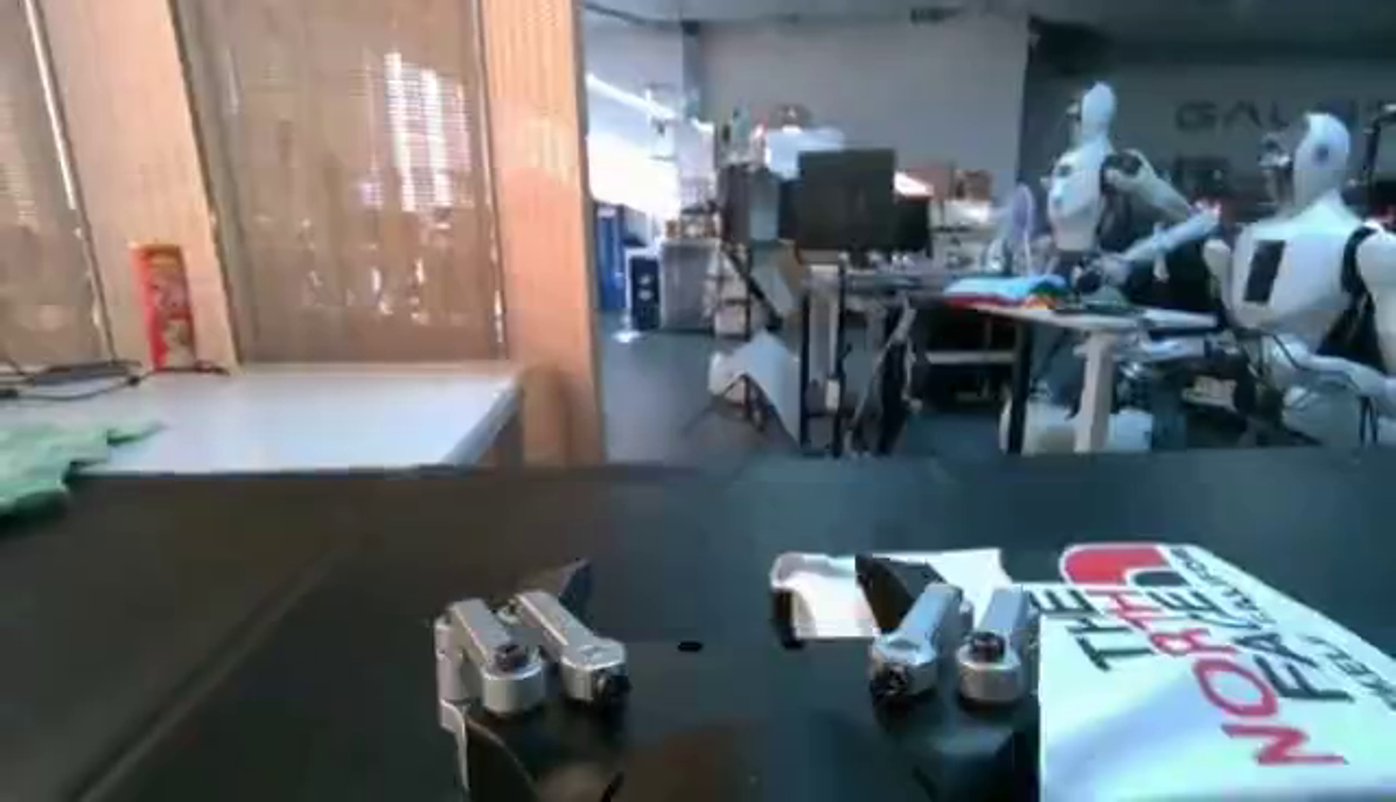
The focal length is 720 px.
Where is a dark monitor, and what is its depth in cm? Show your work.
Position in the image: (845, 208)
Edge pixels: (846, 151), (846, 249)
Apparent size = 249 − 151 = 98 px
Real size ≈ 31.8 cm
Distance from the camera = focal length × real size ÷ apparent size = 720 × 31.8 ÷ 98 = 233.6 cm
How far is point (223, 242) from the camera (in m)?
1.339
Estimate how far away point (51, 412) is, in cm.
94.2
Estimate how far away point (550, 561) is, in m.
0.519
